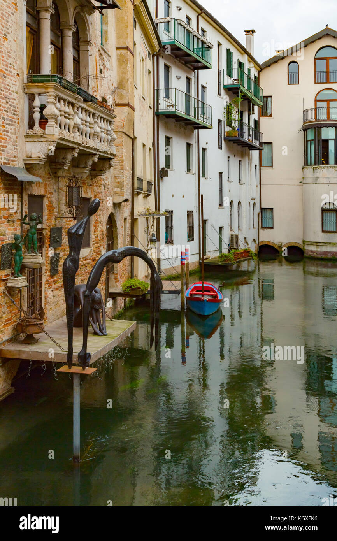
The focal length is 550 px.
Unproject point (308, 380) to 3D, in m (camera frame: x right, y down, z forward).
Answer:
(3.41, 2.68, 13.46)

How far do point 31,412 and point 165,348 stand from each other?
20.2ft

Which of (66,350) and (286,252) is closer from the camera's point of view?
(66,350)

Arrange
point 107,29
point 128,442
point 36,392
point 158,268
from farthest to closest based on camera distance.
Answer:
1. point 158,268
2. point 107,29
3. point 36,392
4. point 128,442

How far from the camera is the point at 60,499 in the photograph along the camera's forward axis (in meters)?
7.96

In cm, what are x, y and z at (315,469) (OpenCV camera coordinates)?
(239, 324, 902)

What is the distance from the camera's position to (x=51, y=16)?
12.5m

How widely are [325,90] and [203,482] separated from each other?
1515 inches

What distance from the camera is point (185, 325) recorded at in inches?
763

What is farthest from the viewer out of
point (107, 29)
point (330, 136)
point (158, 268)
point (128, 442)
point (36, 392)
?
point (330, 136)

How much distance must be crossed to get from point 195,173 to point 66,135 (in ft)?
66.5

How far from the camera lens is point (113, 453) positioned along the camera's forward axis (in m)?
9.34

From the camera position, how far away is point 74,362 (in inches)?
375

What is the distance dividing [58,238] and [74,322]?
2033 millimetres

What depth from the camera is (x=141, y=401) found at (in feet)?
38.7

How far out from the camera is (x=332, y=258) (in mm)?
39375

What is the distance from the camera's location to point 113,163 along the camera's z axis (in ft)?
54.0

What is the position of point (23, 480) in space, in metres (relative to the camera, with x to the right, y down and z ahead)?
(-2.19, 3.17, 8.38)

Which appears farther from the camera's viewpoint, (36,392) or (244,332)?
(244,332)

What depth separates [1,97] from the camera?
32.3ft

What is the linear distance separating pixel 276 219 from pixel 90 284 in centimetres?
3661

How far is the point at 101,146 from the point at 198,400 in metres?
6.52

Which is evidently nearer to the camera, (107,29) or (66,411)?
(66,411)
